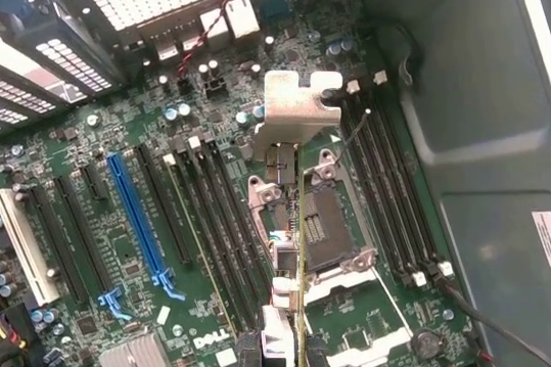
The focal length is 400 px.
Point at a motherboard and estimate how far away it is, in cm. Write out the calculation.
Position in the image: (146, 215)
Opposite edges: (32, 319), (417, 164)
Apparent span = √((417 − 32)² + (319 − 164)²) = 415 px
True span ≈ 30.4 cm
Distance from the camera = focal length × true span ÷ apparent span = 400 × 30.4 ÷ 415 = 29.3 cm
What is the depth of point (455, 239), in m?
0.291
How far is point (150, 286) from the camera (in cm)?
29.7
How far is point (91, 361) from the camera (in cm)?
29.8
